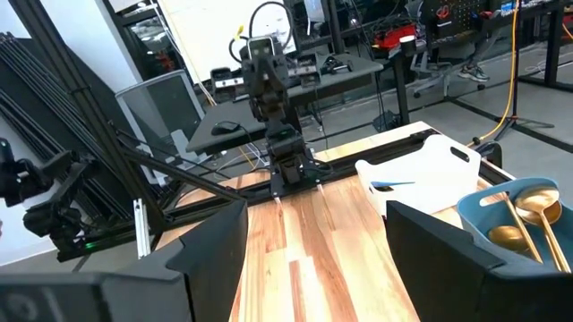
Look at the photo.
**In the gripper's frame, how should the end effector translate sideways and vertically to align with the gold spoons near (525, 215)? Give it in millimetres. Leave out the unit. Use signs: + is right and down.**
(+309, +154)

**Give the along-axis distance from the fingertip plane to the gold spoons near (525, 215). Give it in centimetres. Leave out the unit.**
24.9

